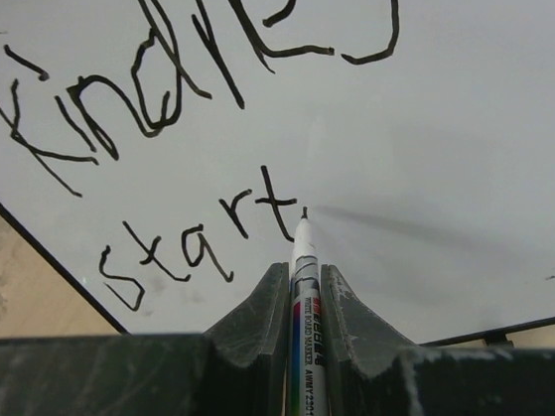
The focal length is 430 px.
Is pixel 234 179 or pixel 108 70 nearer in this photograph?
pixel 108 70

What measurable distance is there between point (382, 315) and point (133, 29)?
0.196 meters

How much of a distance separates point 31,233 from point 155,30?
0.143m

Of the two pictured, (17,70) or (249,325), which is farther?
(17,70)

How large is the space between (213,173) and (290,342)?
11.6 centimetres

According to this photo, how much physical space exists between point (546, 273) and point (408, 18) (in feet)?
0.510

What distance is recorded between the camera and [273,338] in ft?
0.275

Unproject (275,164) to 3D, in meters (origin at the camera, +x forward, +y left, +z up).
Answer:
(0.200, 0.000, 0.020)

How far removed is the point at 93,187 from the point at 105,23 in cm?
8.3

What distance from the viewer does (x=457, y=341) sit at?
0.848 feet

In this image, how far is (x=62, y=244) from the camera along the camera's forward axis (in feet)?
0.818

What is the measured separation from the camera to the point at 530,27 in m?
0.151

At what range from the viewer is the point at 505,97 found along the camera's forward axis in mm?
167

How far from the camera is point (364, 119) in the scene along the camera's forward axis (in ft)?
0.594

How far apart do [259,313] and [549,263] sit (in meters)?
0.188

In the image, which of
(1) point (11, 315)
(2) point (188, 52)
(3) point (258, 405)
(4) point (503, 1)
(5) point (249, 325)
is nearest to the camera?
(3) point (258, 405)

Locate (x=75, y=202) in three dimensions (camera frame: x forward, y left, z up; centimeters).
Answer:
(22.9, 10.3, 0.3)

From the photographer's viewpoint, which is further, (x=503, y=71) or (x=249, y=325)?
(x=503, y=71)

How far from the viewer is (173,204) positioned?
0.222 meters

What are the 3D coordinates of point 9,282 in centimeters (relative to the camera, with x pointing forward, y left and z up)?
(46.2, 27.3, -7.6)

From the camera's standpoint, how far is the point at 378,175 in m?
0.196

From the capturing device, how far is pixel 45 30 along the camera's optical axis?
176mm

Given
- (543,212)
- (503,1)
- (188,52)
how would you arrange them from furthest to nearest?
(543,212) > (188,52) > (503,1)
